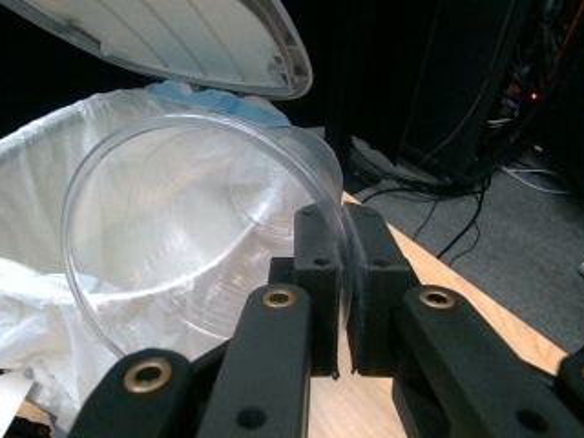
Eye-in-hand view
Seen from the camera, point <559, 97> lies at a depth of 167.4 centimeters.
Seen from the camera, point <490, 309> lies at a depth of 47.1 centimeters.
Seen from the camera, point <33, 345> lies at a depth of 18.1 centimeters.
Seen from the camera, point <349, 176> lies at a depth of 173.5 centimeters.
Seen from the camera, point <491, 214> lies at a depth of 158.1 centimeters.
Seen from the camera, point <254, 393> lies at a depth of 5.2 centimeters.
